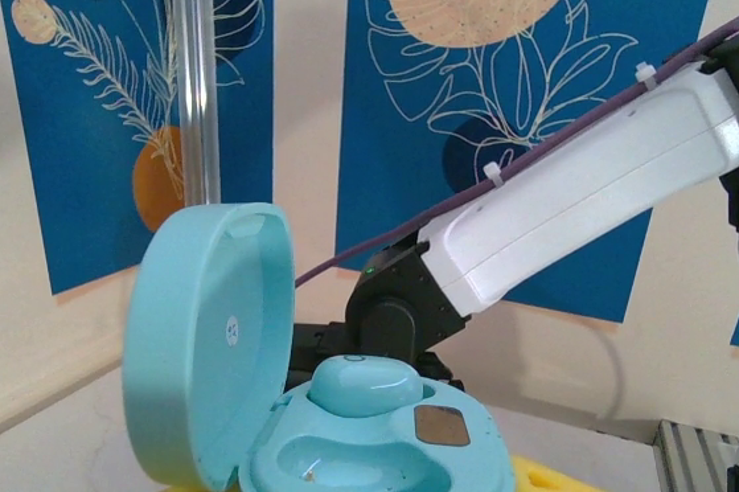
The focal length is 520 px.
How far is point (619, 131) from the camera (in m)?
0.27
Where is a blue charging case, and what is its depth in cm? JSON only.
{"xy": [372, 471], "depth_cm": 8.1}
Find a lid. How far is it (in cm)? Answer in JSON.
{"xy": [194, 292], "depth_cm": 6.7}
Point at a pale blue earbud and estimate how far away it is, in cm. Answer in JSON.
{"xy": [350, 385], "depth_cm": 9.2}
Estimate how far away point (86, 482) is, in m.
0.52
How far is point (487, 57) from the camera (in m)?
0.65
